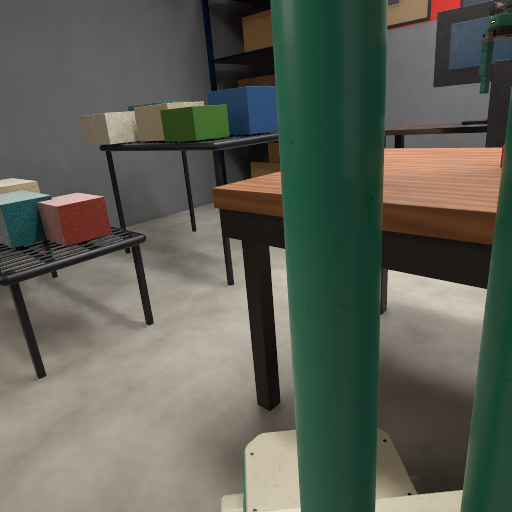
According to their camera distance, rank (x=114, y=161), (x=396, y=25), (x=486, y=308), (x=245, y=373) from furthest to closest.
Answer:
(x=396, y=25) → (x=114, y=161) → (x=245, y=373) → (x=486, y=308)

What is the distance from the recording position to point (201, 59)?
441.8cm

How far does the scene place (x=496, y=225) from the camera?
0.266 m

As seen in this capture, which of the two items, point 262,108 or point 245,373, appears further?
point 262,108

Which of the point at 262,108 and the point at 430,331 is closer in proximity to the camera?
the point at 430,331

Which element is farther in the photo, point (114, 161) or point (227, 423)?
point (114, 161)

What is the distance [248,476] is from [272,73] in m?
5.256

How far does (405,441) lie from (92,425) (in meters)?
1.038

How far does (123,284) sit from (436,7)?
4.198 m

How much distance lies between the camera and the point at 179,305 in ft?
7.381

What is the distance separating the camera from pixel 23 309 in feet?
5.218

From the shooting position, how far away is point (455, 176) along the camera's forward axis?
1.032 meters

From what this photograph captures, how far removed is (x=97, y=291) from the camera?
8.329ft

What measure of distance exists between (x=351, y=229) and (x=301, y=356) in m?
0.093

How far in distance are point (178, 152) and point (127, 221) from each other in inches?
37.78

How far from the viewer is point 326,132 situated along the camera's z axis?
0.670 ft

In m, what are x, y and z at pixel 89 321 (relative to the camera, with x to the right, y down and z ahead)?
(-0.892, 0.351, 2.153)

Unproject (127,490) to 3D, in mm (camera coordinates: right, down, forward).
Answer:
(-364, 663, 1137)

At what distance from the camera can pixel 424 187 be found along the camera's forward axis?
3.064 feet

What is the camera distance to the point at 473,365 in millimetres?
1539

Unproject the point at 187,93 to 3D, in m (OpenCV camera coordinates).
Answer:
(-0.743, -1.762, 4.358)

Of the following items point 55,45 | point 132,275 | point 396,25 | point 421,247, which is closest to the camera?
point 421,247

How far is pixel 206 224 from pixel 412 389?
2.805 meters
